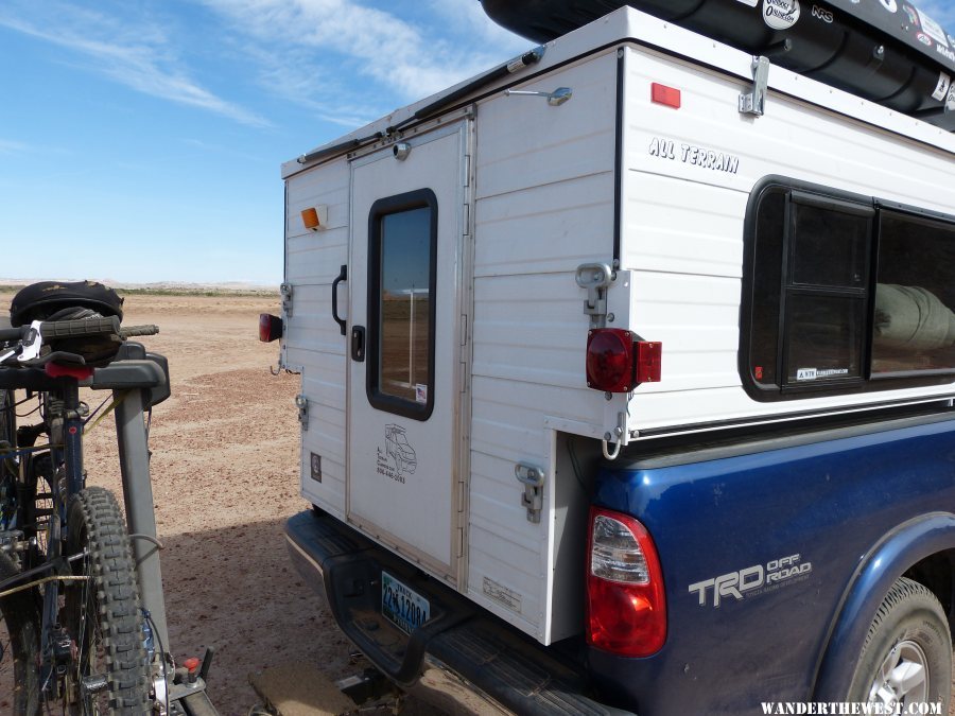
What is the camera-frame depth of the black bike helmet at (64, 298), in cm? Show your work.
Opposite edges: (9, 307), (124, 301)
Real size parallel to the image plane ≈ 38.6 cm
Size in pixels = √((124 − 9)² + (307 − 301)²) = 115 px
Focal length ≈ 710 px
Distance = focal length × real size / size in pixels = 710 × 38.6 / 115 = 238.3 cm
